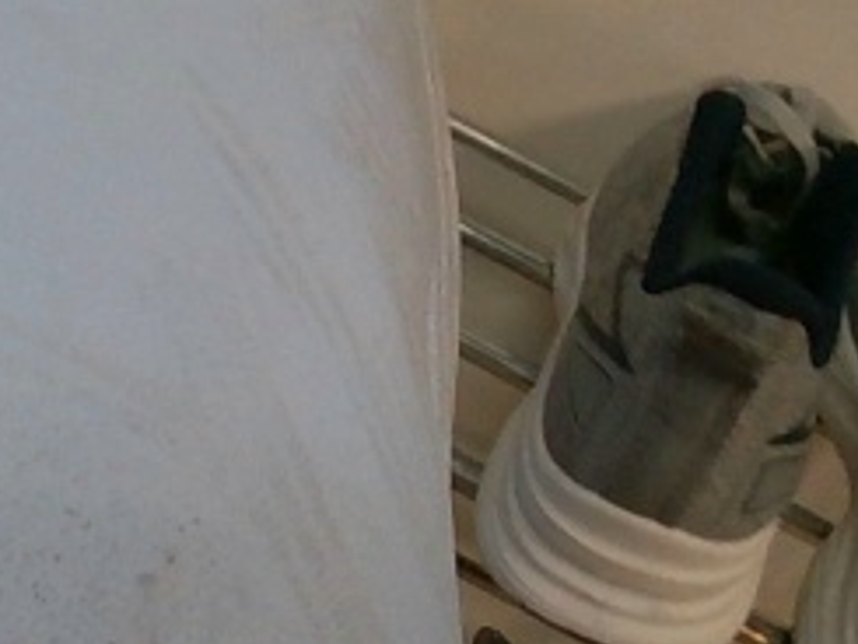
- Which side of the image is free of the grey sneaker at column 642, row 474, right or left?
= left
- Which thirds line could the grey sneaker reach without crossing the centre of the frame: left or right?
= right
